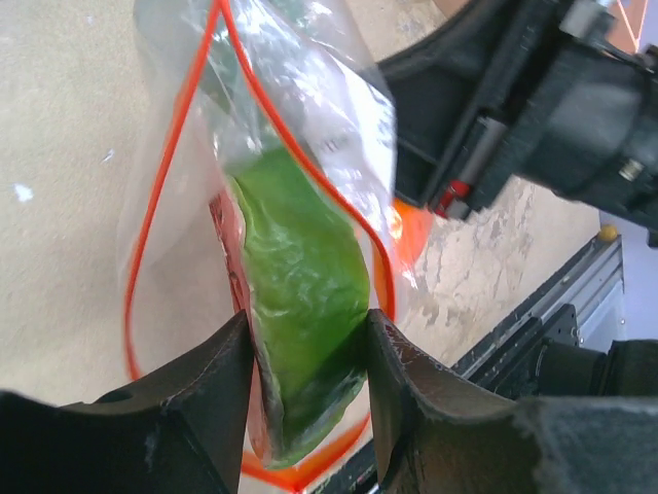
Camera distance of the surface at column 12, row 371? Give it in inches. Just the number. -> 6.5
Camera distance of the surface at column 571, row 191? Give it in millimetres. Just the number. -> 169
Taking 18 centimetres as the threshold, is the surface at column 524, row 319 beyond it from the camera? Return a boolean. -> true
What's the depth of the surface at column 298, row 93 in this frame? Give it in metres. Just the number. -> 0.121
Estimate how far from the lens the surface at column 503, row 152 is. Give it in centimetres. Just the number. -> 15.2
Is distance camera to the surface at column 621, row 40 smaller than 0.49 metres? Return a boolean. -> true
